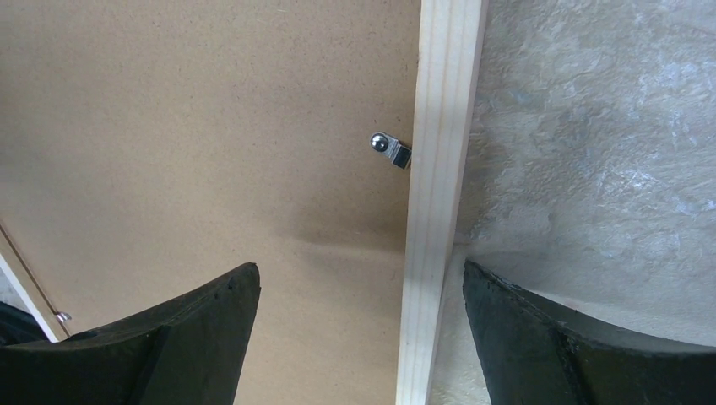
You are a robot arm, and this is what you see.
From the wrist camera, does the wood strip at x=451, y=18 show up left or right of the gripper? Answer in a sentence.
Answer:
Aligning the TCP with the wood strip at x=451, y=18 requires a shift to the right.
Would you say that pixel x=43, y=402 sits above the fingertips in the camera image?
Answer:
No.
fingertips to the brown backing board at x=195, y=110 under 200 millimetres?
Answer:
yes
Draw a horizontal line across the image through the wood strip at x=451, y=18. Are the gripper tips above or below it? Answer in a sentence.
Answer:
In the image, the gripper tips are below the wood strip at x=451, y=18.
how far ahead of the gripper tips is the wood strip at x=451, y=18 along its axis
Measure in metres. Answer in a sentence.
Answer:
Counting only the direction the gripper points, the wood strip at x=451, y=18 is ahead of the jaw tips by 0.022 metres.
